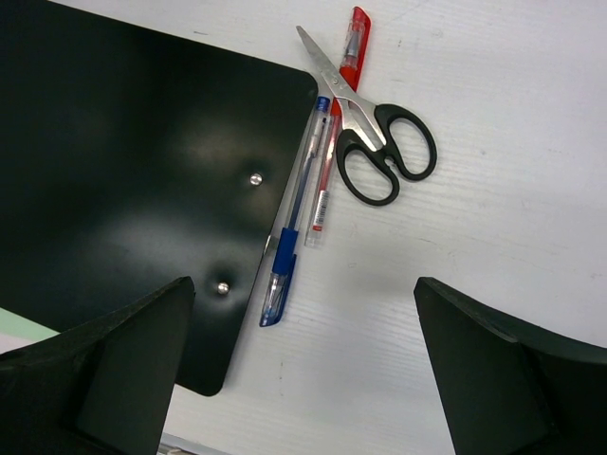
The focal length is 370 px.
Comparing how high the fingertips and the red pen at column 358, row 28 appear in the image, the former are lower.
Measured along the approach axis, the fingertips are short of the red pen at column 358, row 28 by 156 millimetres.
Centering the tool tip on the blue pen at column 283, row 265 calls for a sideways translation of 13 millimetres left.
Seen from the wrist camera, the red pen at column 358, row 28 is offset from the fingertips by 34 millimetres right.
